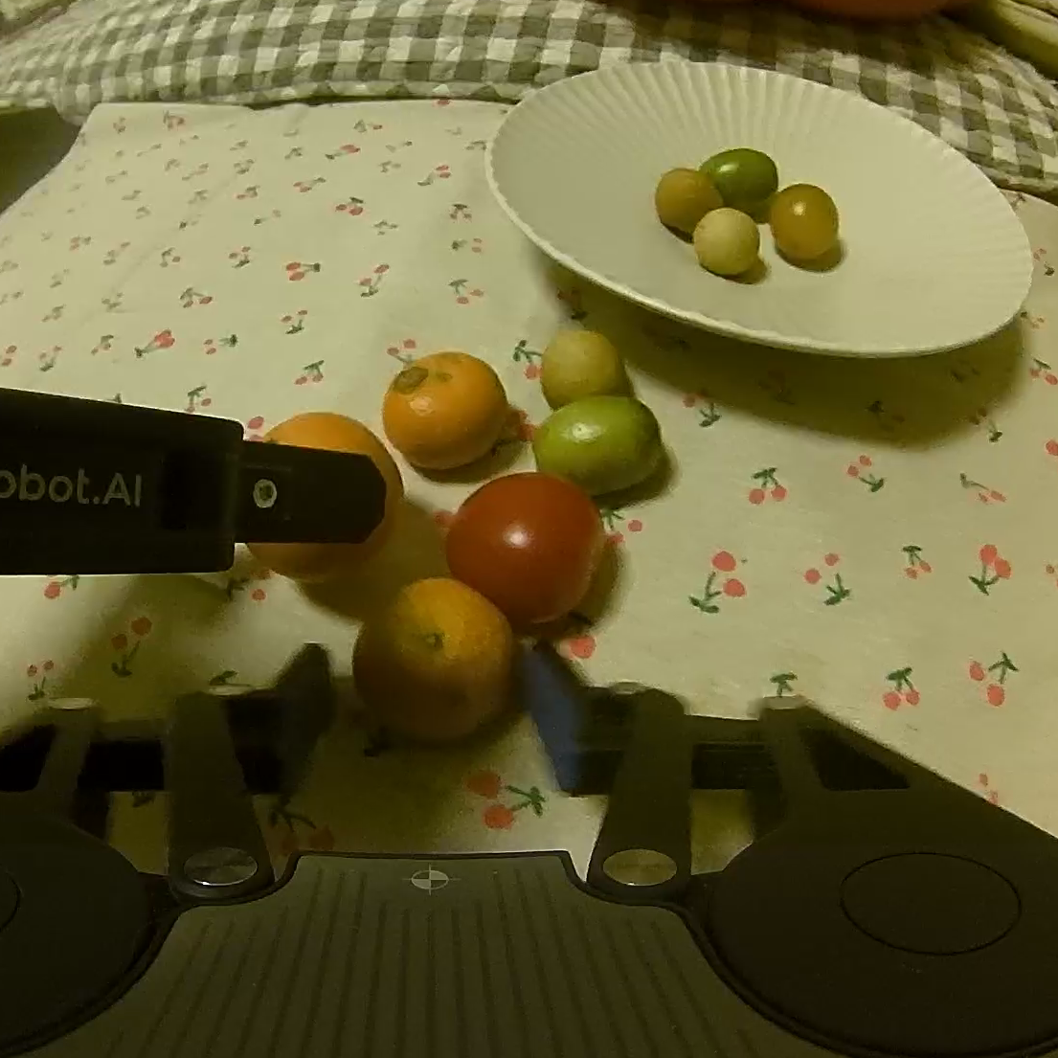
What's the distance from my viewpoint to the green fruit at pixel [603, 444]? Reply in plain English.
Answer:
7.1 inches from the camera.
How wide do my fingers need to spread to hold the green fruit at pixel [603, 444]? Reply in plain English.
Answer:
About 1.3 inches across.
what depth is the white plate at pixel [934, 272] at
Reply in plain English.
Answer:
That's 7.9 inches.
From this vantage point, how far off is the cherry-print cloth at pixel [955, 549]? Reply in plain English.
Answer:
Roughly 6.3 inches.
